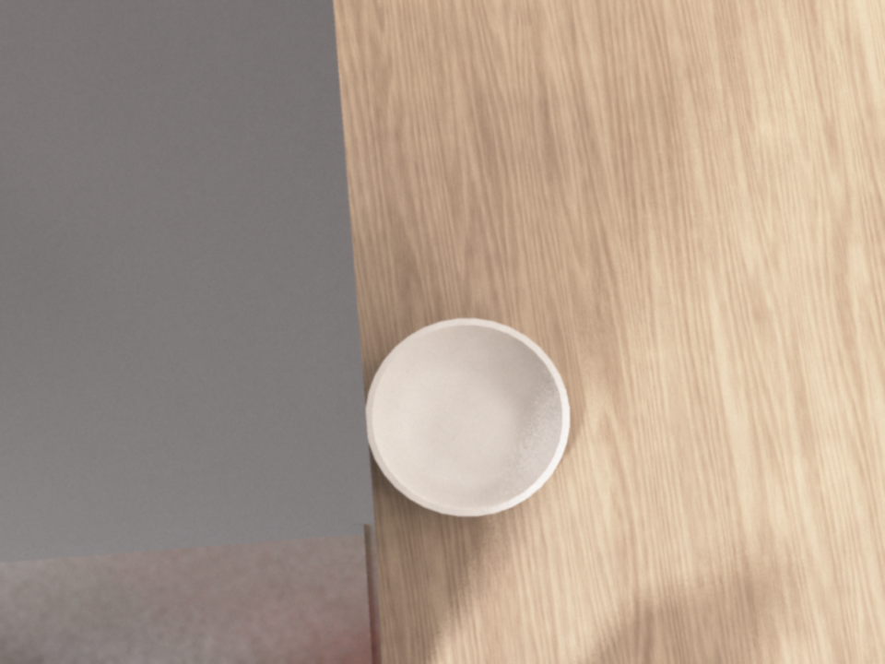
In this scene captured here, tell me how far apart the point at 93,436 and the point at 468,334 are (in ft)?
1.616

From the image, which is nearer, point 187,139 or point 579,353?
point 187,139

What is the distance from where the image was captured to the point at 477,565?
183.2 cm

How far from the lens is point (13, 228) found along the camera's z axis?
4.548ft

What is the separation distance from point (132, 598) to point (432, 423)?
433 millimetres

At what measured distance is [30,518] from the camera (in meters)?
1.359

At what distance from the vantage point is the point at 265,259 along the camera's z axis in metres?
1.384

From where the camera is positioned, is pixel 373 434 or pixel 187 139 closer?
pixel 187 139

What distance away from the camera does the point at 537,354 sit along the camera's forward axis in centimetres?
183.1

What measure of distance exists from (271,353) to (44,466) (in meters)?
0.087

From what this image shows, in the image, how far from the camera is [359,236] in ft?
6.146

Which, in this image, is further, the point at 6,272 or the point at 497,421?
the point at 497,421

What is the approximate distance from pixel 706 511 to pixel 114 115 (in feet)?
1.724

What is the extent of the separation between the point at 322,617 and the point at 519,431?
0.368 m

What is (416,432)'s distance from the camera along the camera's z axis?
184.4 centimetres

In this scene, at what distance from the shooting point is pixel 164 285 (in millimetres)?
1381

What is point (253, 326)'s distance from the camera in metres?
1.378

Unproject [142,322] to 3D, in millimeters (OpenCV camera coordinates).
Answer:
(-103, -3, 1378)

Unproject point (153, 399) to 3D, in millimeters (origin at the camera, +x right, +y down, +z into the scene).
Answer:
(-99, 23, 1370)

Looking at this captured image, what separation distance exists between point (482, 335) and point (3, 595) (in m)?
0.476

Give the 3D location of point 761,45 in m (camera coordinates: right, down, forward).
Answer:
(0.151, -0.136, 1.899)
